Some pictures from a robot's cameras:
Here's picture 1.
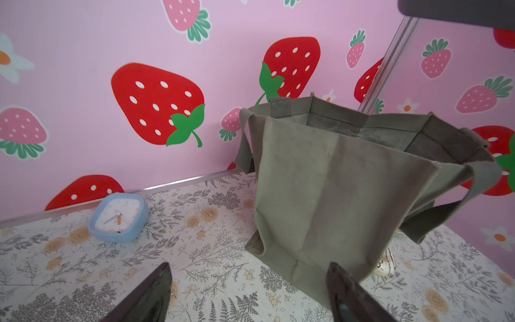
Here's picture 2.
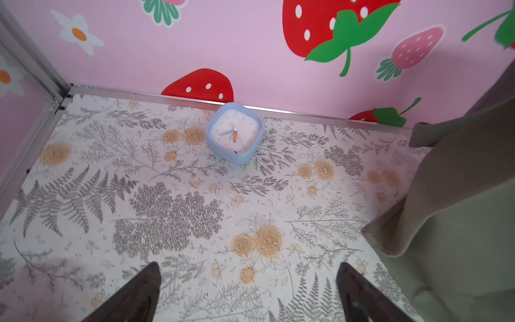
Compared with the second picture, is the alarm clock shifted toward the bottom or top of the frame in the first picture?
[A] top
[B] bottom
[B]
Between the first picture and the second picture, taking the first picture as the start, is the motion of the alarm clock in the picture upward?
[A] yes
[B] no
[A]
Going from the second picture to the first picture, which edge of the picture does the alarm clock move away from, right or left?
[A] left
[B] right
[B]
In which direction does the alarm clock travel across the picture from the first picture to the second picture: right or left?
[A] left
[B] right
[B]
